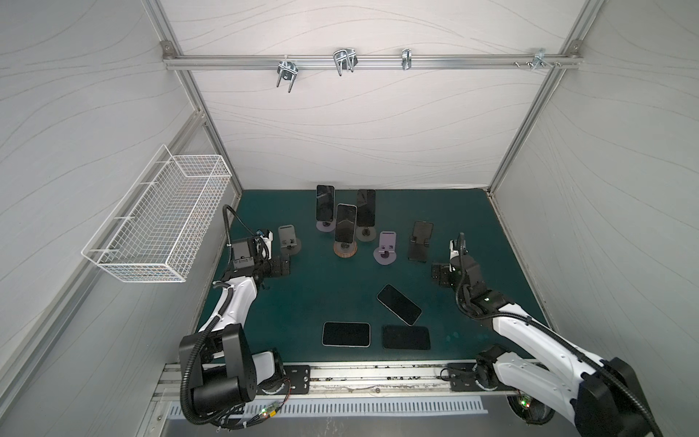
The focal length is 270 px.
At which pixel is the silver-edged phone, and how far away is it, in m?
(406, 309), 0.894 m
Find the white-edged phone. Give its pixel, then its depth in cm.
(340, 334), 82.5 cm
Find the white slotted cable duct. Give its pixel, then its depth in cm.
(279, 409), 70.2 cm
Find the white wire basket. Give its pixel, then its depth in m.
(159, 228), 0.703 m
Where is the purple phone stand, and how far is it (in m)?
(386, 254), 1.011 m
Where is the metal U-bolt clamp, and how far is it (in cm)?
(287, 69), 81.6 cm
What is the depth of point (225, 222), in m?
0.687
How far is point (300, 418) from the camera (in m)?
0.698
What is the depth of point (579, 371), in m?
0.435
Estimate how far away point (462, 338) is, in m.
0.833
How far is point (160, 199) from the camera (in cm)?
73.0
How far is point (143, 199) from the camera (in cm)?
66.8
